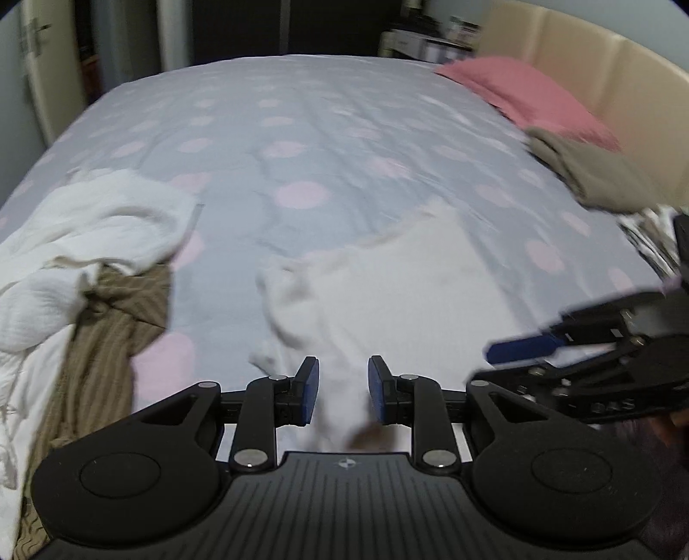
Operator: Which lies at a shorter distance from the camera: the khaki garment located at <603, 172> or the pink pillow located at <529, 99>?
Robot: The khaki garment
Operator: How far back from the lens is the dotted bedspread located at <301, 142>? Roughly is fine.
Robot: 54cm
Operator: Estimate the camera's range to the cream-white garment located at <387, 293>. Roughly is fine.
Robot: 32cm
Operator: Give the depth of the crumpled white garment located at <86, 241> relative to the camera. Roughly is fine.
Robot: 26cm
